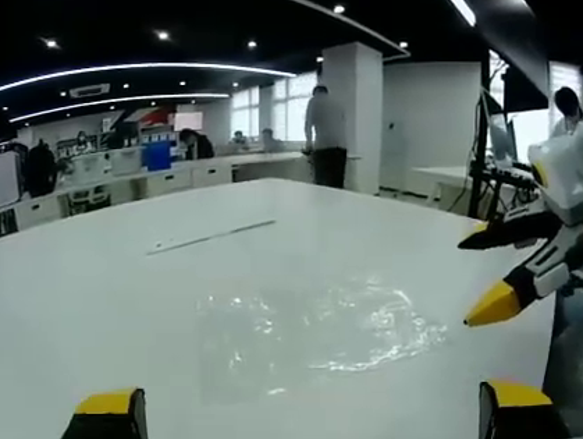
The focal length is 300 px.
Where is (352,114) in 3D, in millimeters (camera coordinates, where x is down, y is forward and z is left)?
(-1614, 4252, -906)

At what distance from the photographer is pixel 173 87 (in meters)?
5.625

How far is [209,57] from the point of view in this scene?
4.745 metres

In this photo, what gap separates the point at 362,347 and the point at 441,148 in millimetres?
4701

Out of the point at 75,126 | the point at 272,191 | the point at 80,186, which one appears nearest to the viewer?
the point at 272,191

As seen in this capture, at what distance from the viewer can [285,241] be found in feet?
1.802

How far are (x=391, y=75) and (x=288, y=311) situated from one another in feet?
17.553

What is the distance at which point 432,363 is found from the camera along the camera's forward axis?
22.6 cm

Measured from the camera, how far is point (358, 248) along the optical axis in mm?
513

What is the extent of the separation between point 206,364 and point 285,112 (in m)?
6.261

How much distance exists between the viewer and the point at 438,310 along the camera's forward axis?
31.0 centimetres

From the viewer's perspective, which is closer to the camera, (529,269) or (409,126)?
(529,269)

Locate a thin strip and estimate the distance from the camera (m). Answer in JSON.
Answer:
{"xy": [210, 237], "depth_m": 0.582}

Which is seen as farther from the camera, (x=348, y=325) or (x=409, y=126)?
(x=409, y=126)

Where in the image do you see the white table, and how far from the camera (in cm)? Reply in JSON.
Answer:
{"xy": [67, 294], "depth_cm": 34.8}

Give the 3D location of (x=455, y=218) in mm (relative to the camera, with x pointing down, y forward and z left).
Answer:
(-14, 735, -457)

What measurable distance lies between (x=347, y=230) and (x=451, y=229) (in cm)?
26.5

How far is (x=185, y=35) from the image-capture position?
3.802 metres

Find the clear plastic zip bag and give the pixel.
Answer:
(317,330)

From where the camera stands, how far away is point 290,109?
593.2 cm
